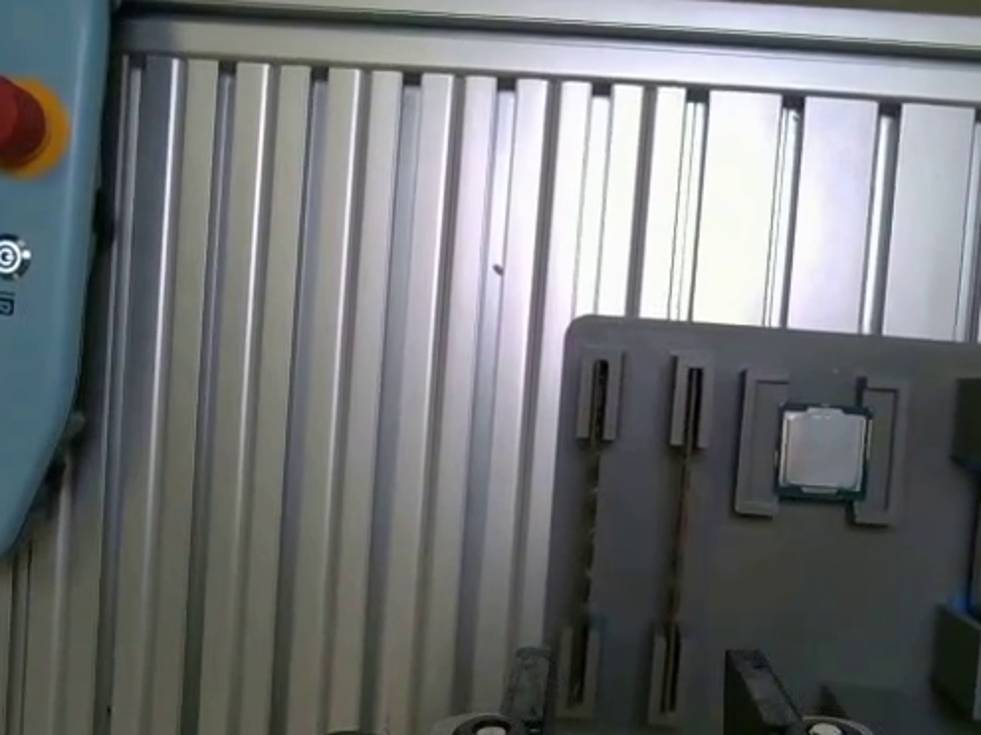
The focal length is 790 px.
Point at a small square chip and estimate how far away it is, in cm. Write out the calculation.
Position in the image: (823, 450)
Edge pixels: (820, 498), (826, 407)
Apparent size = sqrt((826 - 820)**2 + (498 - 407)**2) = 91 px
Physical size ~ 3.6 cm
Distance from the camera = focal length * physical size / apparent size = 790 * 3.6 / 91 = 31.3 cm
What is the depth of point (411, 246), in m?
0.328
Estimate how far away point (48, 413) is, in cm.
30.2
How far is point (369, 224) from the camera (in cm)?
32.7
